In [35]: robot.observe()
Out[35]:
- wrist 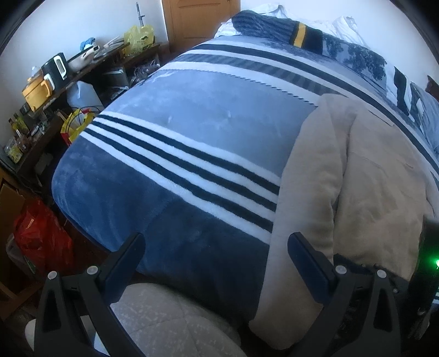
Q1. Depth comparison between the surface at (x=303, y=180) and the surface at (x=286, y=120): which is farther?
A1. the surface at (x=286, y=120)

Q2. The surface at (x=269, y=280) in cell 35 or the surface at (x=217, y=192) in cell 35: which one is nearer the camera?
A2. the surface at (x=269, y=280) in cell 35

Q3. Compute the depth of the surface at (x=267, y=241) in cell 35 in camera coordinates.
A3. about 17.9 centimetres

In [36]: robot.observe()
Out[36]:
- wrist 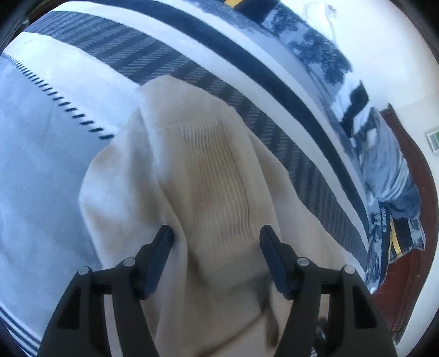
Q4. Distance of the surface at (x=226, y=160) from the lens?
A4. about 13.8 centimetres

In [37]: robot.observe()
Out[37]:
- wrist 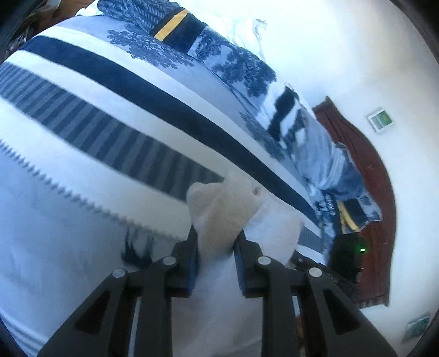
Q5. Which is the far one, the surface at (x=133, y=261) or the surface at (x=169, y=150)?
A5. the surface at (x=169, y=150)

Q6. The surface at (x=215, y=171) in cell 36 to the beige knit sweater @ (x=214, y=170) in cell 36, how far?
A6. about 0.1 centimetres

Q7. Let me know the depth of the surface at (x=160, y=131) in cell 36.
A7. about 12.4 centimetres

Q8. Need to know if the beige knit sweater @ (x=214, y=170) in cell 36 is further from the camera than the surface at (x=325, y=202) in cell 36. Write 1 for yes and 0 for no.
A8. 0

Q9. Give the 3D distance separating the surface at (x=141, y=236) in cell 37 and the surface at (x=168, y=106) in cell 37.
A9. about 30.8 centimetres

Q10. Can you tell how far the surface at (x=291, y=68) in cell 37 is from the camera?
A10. about 136.2 centimetres

